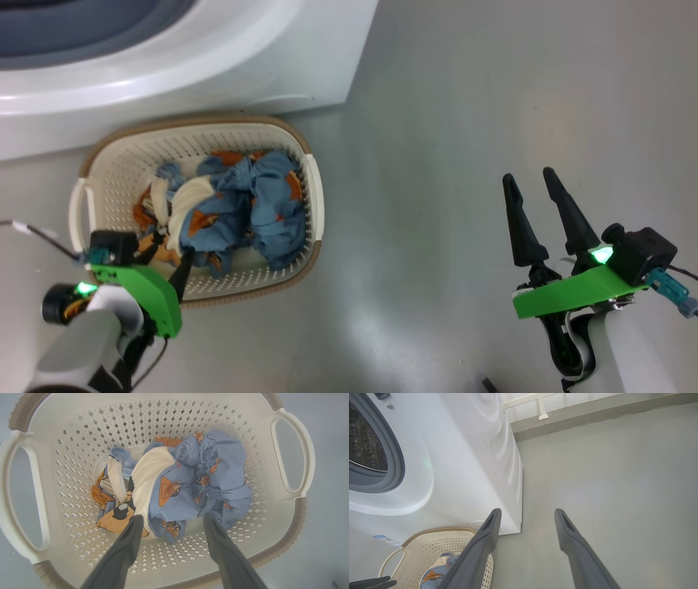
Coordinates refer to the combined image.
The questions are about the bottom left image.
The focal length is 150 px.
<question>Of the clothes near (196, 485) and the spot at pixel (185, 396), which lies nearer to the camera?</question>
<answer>That would be the spot at pixel (185, 396).</answer>
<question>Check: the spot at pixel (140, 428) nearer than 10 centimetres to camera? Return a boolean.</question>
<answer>False</answer>
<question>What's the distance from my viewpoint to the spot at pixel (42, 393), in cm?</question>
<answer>Looks like 15.0 centimetres.</answer>
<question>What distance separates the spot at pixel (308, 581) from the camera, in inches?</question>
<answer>Roughly 11.9 inches from the viewpoint.</answer>
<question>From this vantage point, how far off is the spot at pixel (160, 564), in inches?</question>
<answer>Depth: 8.0 inches.</answer>
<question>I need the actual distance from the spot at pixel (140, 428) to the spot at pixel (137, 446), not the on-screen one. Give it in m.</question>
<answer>~0.043 metres</answer>
